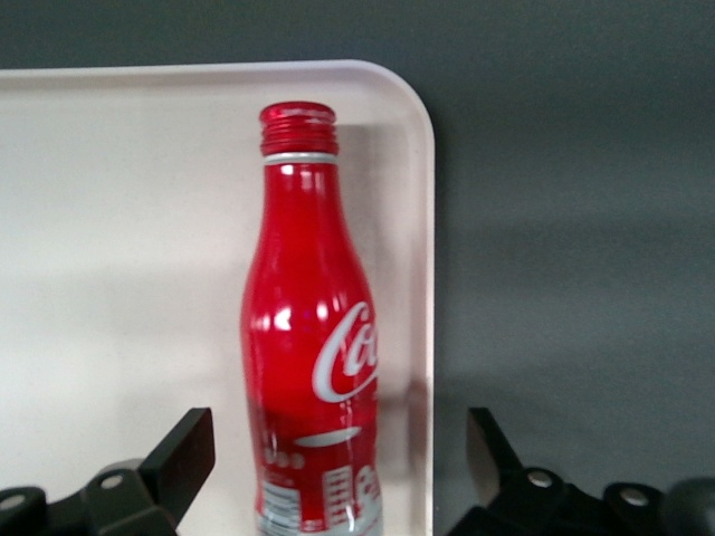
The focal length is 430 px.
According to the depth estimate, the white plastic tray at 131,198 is 0.189 meters from the camera.
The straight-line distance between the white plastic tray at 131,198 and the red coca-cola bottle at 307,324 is 0.108 meters.
